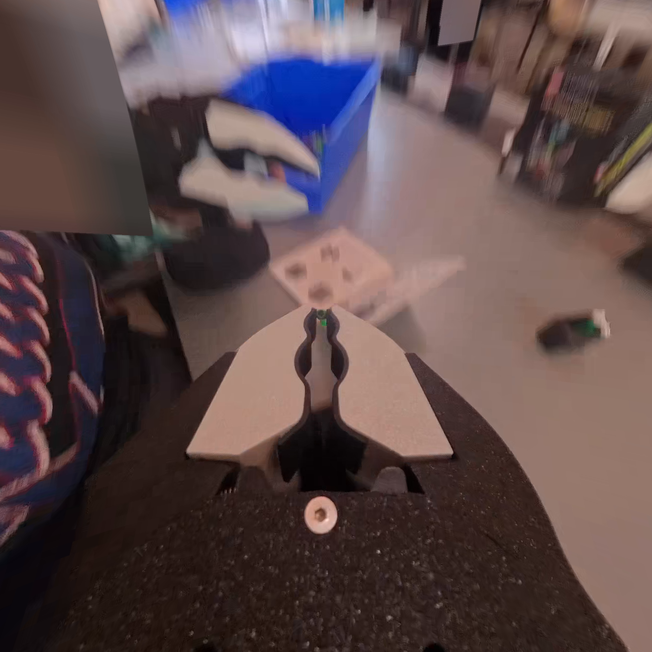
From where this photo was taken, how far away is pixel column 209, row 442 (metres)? Roughly 0.066 m.
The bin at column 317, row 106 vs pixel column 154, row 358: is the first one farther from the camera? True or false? True.
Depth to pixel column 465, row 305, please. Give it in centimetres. Roughly 30.6 cm.
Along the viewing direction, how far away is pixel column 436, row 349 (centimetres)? Roughly 27.9 cm.
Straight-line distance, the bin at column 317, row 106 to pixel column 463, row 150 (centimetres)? Roughly 28.5 cm.
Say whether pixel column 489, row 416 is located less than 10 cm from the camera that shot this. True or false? False.
